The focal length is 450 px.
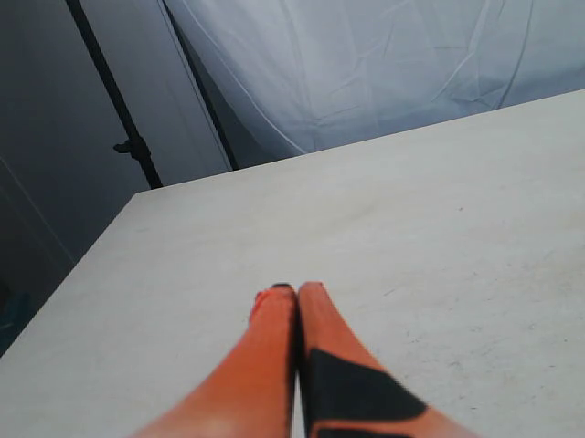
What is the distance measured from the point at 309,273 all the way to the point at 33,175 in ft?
3.74

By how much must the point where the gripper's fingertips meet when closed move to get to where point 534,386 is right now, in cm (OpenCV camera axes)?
(15.7, 9.0, 17.6)

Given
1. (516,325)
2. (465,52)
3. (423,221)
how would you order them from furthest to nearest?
(465,52) > (423,221) > (516,325)

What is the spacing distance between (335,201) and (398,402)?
20.30 inches

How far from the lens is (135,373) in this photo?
40.5cm

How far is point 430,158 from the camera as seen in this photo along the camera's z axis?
60.6cm

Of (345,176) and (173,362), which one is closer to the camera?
(173,362)

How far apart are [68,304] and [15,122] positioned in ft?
2.92

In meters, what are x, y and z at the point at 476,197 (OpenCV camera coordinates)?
(0.203, -0.001, 0.495)

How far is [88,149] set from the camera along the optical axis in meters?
1.22

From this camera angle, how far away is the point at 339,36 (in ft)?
2.40

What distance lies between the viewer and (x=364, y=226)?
50.7 cm

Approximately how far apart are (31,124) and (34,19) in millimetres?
288

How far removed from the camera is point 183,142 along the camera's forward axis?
1.15 meters

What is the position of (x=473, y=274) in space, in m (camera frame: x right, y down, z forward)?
(0.159, 0.066, 0.394)

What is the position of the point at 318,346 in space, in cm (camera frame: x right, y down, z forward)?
(0.5, 2.8, 8.5)

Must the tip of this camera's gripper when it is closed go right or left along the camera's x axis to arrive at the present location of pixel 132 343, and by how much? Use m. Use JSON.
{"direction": "left", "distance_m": 0.157}

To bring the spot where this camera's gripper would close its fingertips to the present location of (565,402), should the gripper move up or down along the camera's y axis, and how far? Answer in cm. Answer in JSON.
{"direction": "down", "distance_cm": 9.5}

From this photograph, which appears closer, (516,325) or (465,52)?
(516,325)

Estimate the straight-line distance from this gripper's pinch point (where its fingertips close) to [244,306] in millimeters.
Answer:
335

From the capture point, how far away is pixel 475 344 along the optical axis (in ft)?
1.10

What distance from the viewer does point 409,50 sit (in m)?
0.73

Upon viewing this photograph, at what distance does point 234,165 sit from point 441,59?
460mm

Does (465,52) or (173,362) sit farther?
(465,52)

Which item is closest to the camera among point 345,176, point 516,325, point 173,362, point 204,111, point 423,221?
point 516,325

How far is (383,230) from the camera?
491 mm

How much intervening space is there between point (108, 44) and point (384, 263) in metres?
0.88
